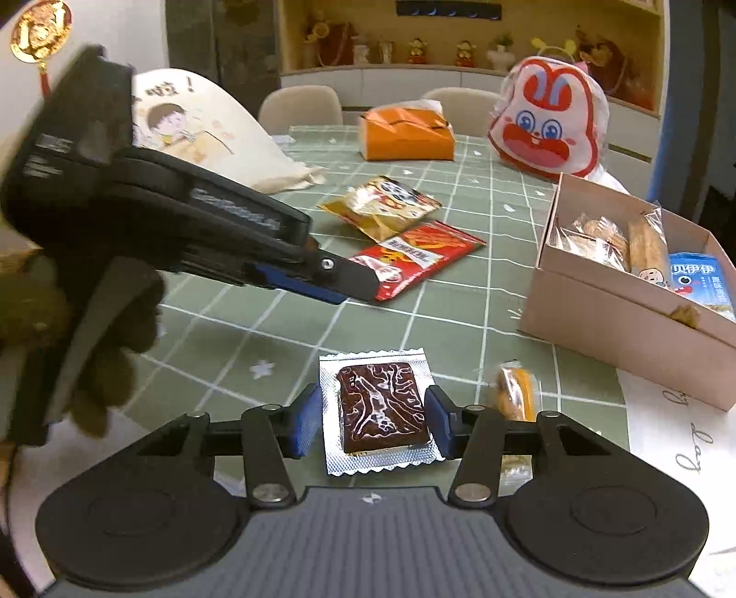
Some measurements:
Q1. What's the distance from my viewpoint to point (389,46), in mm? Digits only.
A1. 1228

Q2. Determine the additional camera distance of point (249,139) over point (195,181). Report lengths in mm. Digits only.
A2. 288

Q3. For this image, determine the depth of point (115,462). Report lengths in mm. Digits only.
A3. 54

